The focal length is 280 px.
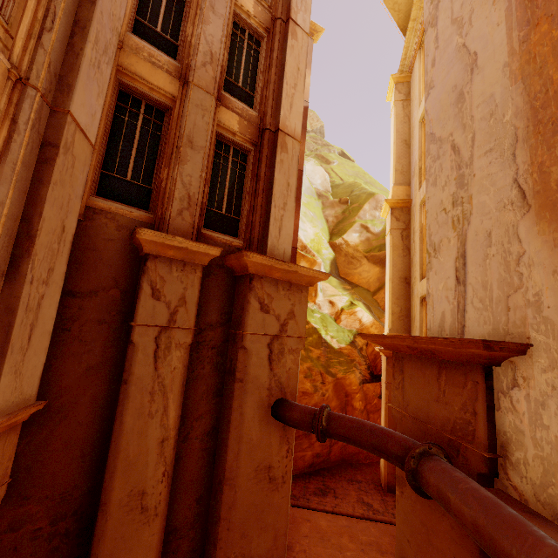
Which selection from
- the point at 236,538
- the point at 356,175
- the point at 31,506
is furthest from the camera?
the point at 356,175

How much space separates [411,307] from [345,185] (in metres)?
20.6

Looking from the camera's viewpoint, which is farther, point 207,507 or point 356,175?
point 356,175

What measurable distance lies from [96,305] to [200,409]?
307 cm

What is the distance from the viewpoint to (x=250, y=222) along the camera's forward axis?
737cm

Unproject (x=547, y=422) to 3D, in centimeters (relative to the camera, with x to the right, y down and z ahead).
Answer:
(302, 162, 314)

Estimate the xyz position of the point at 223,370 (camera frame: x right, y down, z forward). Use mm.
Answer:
(-1308, 2153, 6594)

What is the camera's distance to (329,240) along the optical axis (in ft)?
69.8

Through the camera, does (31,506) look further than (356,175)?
No

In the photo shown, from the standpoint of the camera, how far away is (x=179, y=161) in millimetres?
6195

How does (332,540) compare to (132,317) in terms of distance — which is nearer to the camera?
(132,317)

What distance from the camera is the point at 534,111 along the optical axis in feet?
12.1

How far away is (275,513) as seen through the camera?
21.0ft

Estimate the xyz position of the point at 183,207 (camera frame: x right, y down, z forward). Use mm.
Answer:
(-2112, -1572, 6172)

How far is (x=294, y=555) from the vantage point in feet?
24.6

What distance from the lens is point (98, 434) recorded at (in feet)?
16.5

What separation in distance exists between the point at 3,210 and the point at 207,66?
5983mm

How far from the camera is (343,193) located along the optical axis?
2755 cm

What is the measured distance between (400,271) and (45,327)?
12.3 metres

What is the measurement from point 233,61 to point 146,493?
10522mm

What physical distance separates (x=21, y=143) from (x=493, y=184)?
632cm

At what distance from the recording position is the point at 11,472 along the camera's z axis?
432 centimetres

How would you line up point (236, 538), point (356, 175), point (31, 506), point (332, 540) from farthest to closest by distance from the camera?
1. point (356, 175)
2. point (332, 540)
3. point (236, 538)
4. point (31, 506)
